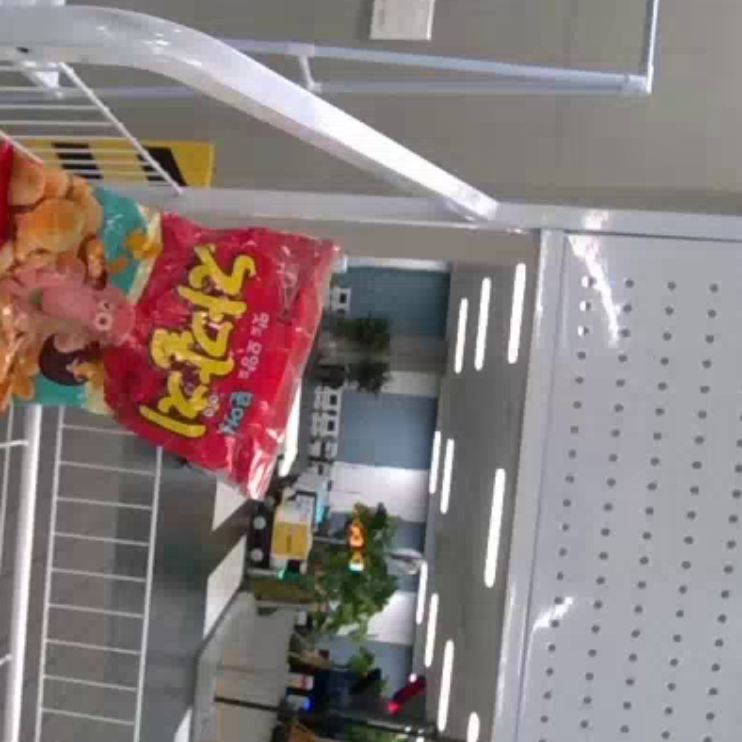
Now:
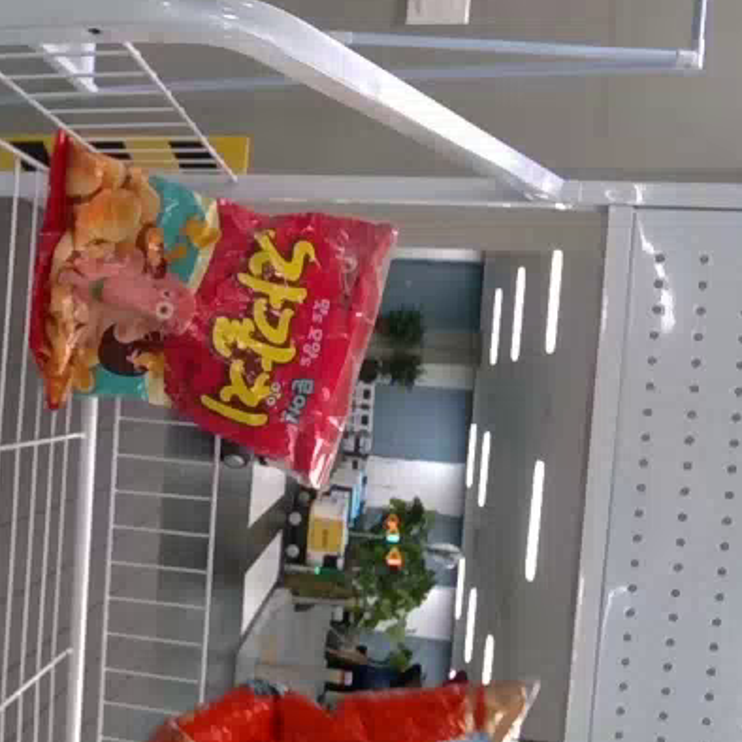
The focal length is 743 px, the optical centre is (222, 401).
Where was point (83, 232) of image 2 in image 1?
[25, 242]
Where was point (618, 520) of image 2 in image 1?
[545, 534]
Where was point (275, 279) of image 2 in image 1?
[215, 293]
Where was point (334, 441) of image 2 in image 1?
[275, 452]
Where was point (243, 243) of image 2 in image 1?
[184, 257]
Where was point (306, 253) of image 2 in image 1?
[246, 267]
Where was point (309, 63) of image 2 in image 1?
[240, 89]
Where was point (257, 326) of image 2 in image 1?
[195, 339]
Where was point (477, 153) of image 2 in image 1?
[409, 177]
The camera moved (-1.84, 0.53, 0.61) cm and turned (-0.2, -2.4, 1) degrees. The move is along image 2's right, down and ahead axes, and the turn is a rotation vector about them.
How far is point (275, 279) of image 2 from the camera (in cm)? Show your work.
In image 1: (215, 293)
Lens distortion: small
Corrected for the turn = (215, 293) rotated by (0.2, 2.4, -1) degrees = (244, 290)
Parallax in x = 244 − 275 = -31 px
Pixels from centre = 244 − 222 = 22 px
Depth = (focal length × move right − pixels from centre × move ahead) ÷ parallax = (743 × (-1.84) − 22 × 0.61) ÷ (-31) = (-1367.12 − 13.42) ÷ (-31) = -1380.54 ÷ (-31) = 44.5 cm
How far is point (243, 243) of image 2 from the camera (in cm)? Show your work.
In image 1: (184, 257)
Lens distortion: small
Corrected for the turn = (184, 257) rotated by (0.2, 2.4, -1) degrees = (213, 255)
Parallax in x = 213 − 243 = -30 px
Pixels from centre = 213 − 222 = -9 px
Depth = (focal length × move right − pixels from centre × move ahead) ÷ parallax = (743 × (-1.84) − (-9) × 0.61) ÷ (-30) = (-1367.12 − (-5.49)) ÷ (-30) = -1361.63 ÷ (-30) = 45.4 cm
